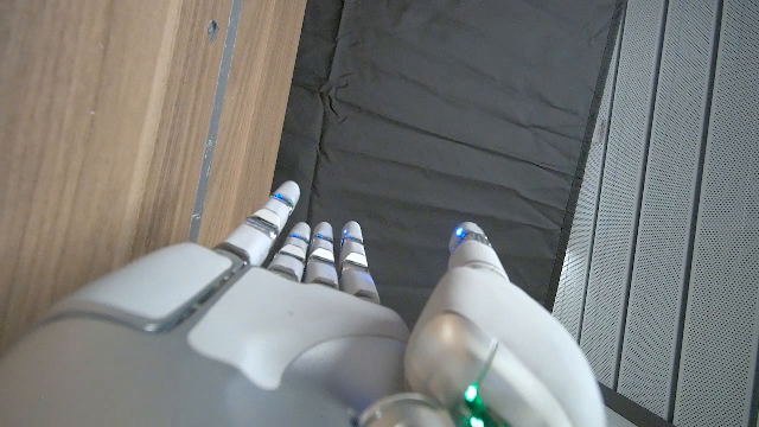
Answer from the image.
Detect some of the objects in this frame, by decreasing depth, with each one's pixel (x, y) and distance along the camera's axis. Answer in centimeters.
1. perforated gray metal panel: [569, 298]; 149.2 cm
2. perforated gray metal panel: [601, 326]; 130.8 cm
3. perforated gray metal panel: [662, 256]; 113.2 cm
4. black fabric sheet: [409, 121]; 66.9 cm
5. brown wooden panel: [268, 33]; 33.8 cm

